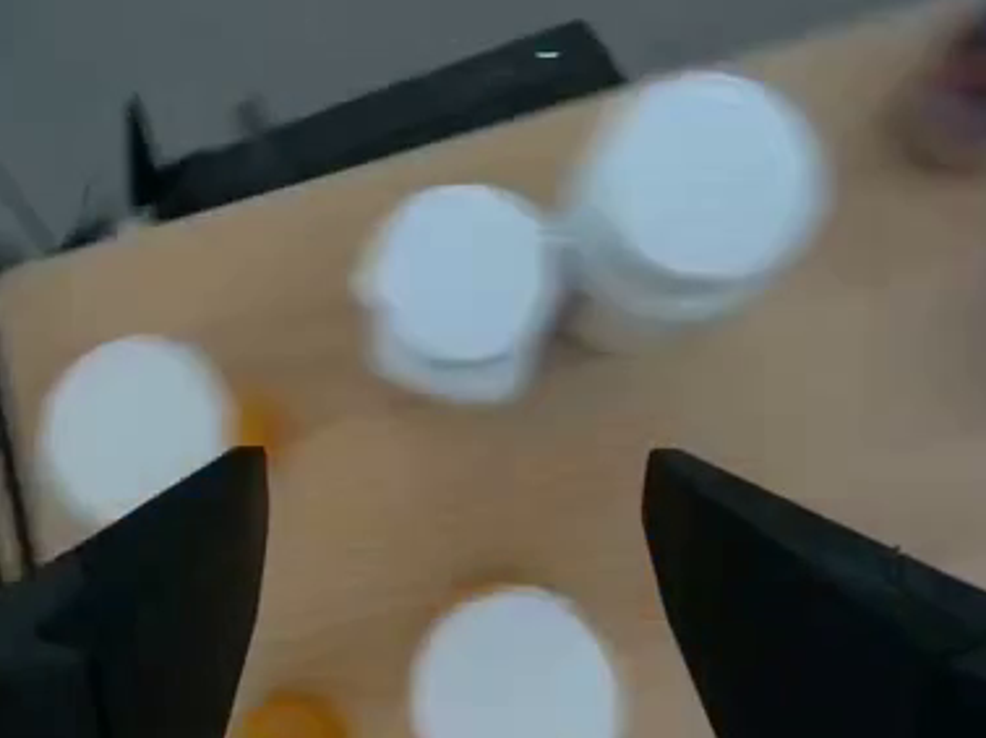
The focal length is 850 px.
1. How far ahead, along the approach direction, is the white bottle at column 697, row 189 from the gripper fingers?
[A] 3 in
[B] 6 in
A
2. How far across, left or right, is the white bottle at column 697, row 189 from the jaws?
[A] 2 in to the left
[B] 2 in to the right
B
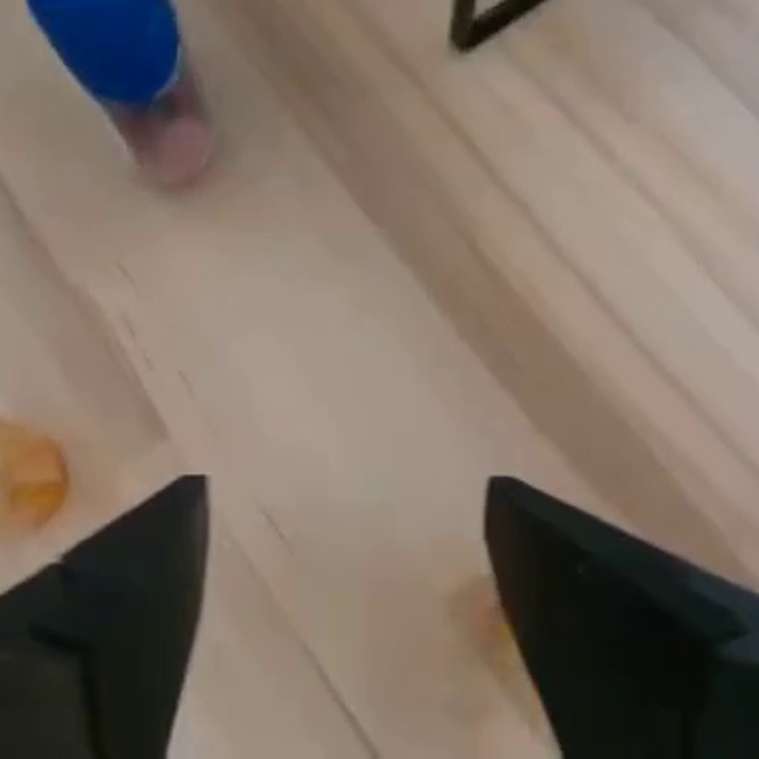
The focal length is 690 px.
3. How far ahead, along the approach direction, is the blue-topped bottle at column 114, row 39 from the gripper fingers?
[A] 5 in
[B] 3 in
A
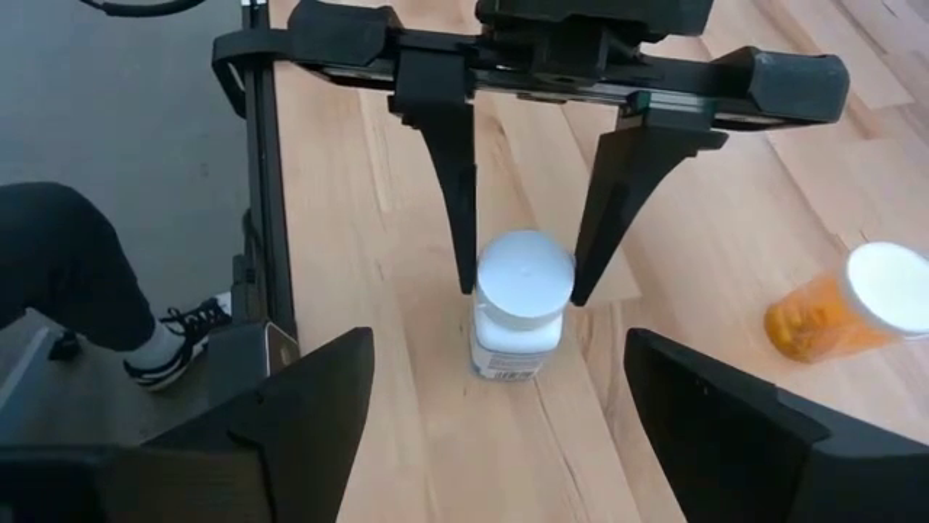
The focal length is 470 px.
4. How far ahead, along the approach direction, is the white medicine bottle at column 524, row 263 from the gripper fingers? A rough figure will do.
3 in
